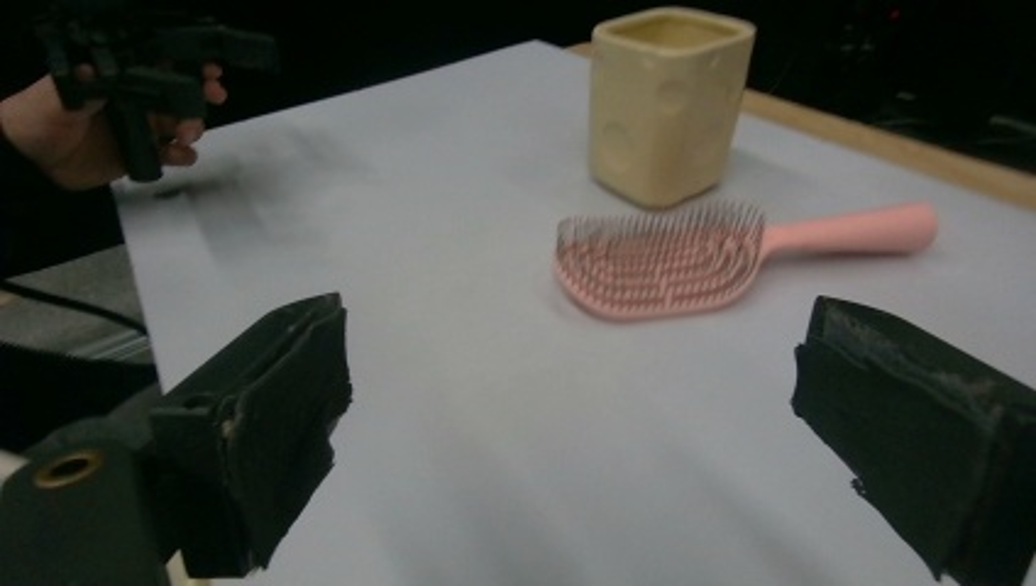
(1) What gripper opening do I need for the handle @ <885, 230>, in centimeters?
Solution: 2.3 cm
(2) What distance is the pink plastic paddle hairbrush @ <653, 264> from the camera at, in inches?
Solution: 12.3 in
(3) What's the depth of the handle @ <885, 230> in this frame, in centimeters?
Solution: 30.6 cm
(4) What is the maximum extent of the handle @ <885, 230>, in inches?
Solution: 3.8 in
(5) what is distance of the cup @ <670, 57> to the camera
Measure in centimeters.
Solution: 29.9 cm
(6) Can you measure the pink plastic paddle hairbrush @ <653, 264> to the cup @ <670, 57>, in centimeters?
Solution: 11.8 cm
